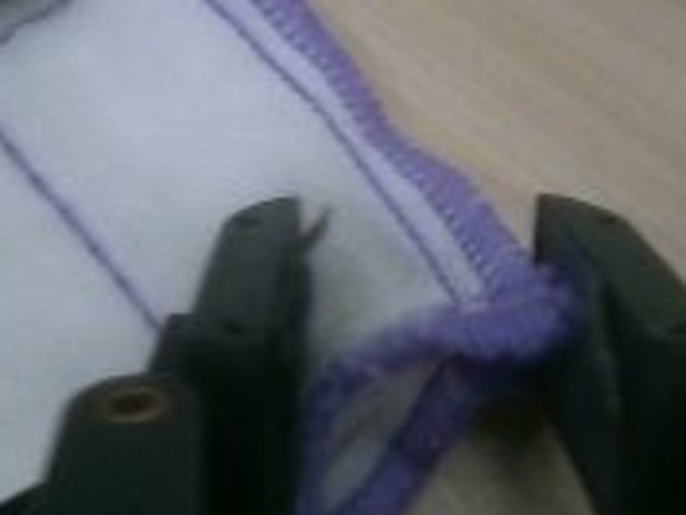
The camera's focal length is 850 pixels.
Q: Estimate the distance between the camera and the spot at pixel x=602, y=114. (Unit: mm) Just the number.
A: 122
Q: Could you estimate how far the spot at pixel x=362, y=276 is from the camera (mm)? Just the number.
A: 93
Q: Which lies at the greater depth: the spot at pixel x=102, y=114 or the spot at pixel x=633, y=505?
A: spot at pixel x=102, y=114
Q: Give me the range from the camera to the spot at pixel x=9, y=242. (Unit: mm) Just the number.
A: 100
Q: Distance from camera to the spot at pixel x=331, y=152: does it exceed 49 mm?
A: yes
Q: Tell me how far into the scene the spot at pixel x=187, y=350 sits, measured from the camera. (Unit: mm) Just the number.
A: 70
Q: What is the distance between the spot at pixel x=602, y=114 and the spot at pixel x=102, y=114, measured point to point (mm)? Just the number.
A: 70
